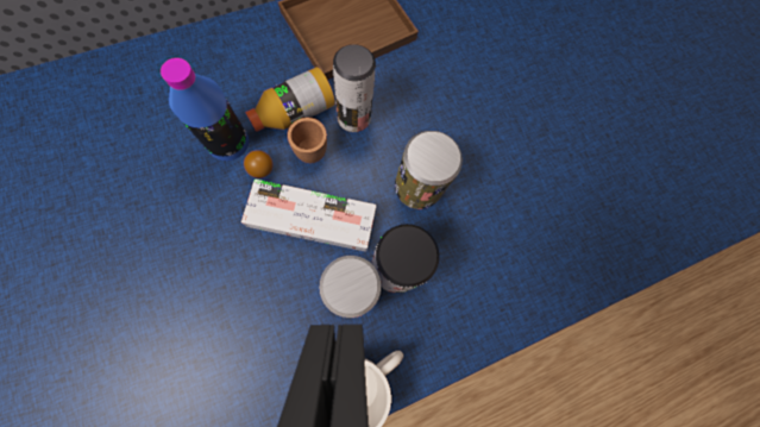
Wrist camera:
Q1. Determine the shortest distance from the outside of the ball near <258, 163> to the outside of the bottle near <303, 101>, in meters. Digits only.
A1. 0.030

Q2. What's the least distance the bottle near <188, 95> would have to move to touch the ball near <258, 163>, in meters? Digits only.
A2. 0.019

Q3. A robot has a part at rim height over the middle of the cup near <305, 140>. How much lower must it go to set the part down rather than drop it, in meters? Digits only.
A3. 0.045

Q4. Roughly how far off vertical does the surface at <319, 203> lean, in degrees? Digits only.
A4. 90

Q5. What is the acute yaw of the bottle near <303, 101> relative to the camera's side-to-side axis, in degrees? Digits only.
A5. 31

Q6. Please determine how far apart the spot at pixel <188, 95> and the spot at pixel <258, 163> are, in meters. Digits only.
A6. 0.122

